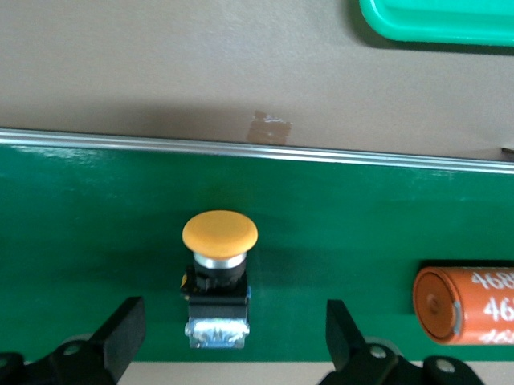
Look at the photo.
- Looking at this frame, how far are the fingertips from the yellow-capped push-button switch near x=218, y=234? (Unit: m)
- Approximately 0.041 m.
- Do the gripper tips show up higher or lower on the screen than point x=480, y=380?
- Higher.
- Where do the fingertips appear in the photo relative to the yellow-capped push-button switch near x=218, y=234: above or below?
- Below.
